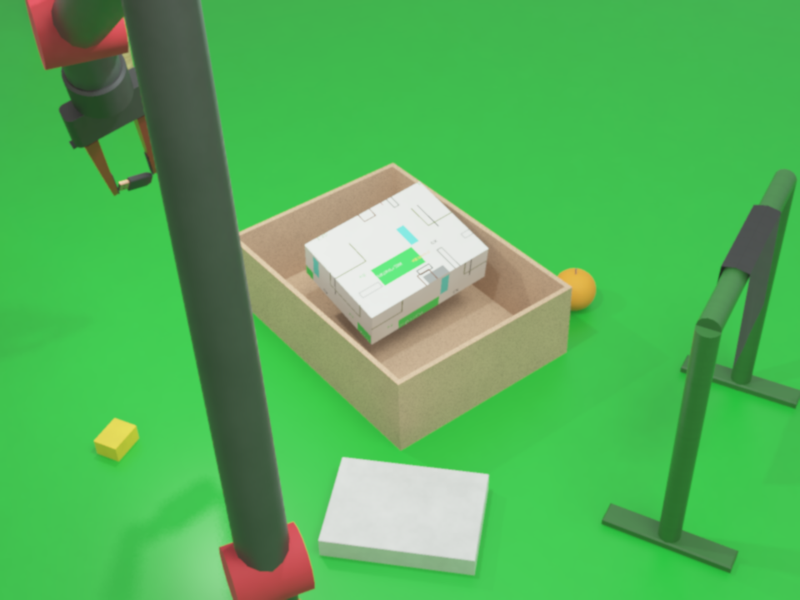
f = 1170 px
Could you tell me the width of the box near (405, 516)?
~0.6 feet.
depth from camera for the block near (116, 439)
~5.0 feet.
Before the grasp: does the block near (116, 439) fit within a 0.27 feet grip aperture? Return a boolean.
True
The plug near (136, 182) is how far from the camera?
~4.6 feet.
